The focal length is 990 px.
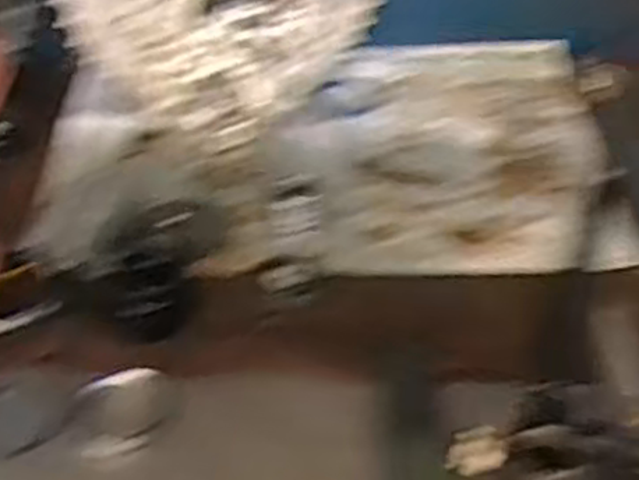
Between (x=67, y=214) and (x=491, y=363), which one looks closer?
(x=491, y=363)

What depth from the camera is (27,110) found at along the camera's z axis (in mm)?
572

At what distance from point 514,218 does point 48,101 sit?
11.17 inches

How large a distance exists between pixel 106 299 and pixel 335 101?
208mm

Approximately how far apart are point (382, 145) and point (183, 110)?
0.113 meters

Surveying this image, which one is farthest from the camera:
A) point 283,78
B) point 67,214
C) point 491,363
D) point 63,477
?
point 283,78

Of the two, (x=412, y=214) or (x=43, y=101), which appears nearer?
(x=412, y=214)

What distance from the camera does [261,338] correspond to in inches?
17.10

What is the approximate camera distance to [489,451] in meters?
0.363

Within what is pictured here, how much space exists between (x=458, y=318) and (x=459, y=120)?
0.482 ft

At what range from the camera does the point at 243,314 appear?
17.32 inches

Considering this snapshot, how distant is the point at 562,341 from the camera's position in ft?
1.431

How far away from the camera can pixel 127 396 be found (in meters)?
0.404

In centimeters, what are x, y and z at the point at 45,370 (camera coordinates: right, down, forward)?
(-11.5, 5.4, 41.8)

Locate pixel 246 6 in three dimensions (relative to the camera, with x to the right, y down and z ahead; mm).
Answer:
(-40, -128, 532)

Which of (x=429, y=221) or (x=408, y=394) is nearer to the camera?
(x=408, y=394)

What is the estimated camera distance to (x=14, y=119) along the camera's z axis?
56.7 cm

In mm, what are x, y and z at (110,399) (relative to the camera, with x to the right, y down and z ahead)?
(-84, 64, 403)

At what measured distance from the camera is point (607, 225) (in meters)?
0.473

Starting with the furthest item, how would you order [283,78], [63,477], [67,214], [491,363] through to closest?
[283,78] > [67,214] > [491,363] > [63,477]

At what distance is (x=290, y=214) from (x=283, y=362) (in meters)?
0.085

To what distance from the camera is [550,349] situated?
434mm

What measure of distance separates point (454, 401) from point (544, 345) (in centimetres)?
6.4
